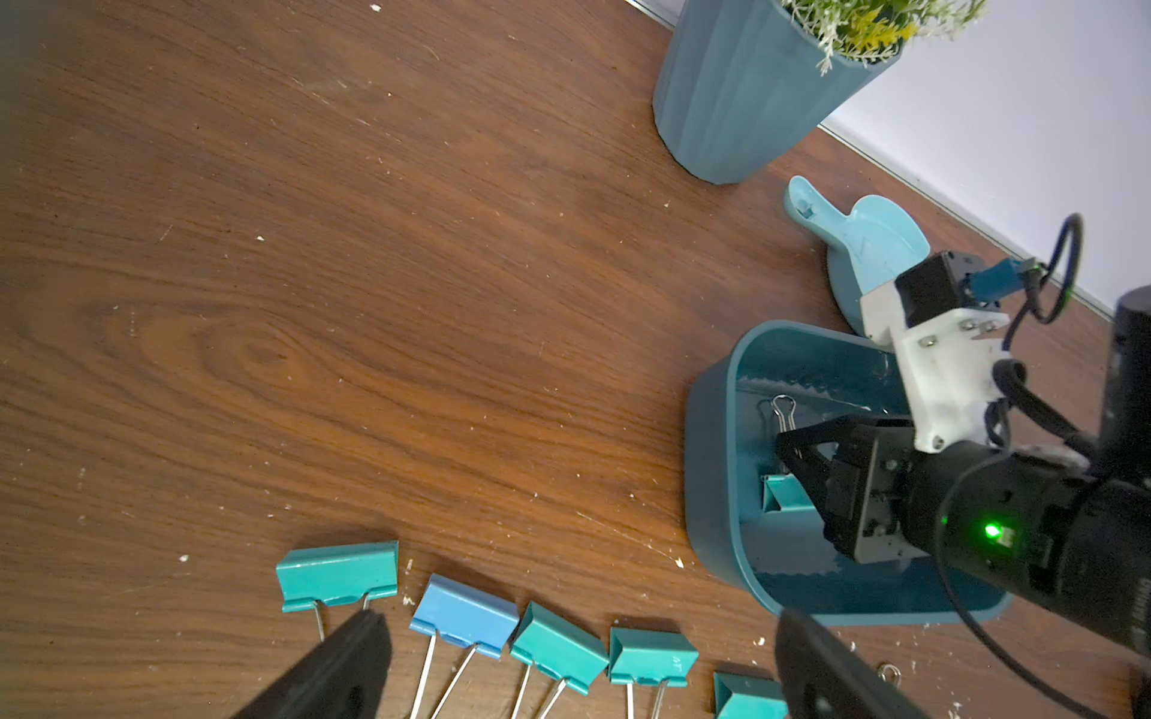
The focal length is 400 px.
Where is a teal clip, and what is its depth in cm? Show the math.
Pixel: (553, 645)
Edge pixels: (519, 627), (600, 673)
Size in the image = √((600 − 519)² + (673 − 627)²) = 93 px
Physical size ≈ 5.4 cm
Depth = focal length × physical size / size in the image = 400 × 5.4 / 93 = 23.2 cm
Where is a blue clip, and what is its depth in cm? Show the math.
Pixel: (473, 618)
Edge pixels: (421, 601), (511, 634)
Size in the image = √((511 − 421)² + (634 − 601)²) = 96 px
Physical size ≈ 5.1 cm
Depth = focal length × physical size / size in the image = 400 × 5.1 / 96 = 21.2 cm
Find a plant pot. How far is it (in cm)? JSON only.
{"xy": [745, 96], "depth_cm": 26.4}
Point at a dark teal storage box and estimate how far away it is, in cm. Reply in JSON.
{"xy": [769, 552], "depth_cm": 29.2}
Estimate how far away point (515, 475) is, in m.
0.248
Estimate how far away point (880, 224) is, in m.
0.407
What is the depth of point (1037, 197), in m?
0.465
